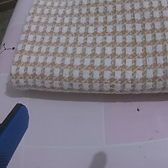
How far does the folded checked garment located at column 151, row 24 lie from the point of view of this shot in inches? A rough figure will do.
8

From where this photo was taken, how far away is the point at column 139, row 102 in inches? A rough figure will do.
9

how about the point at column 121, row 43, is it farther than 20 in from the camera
No

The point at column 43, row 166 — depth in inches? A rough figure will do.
8

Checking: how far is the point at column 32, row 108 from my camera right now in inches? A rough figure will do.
9

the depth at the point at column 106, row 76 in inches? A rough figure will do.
8

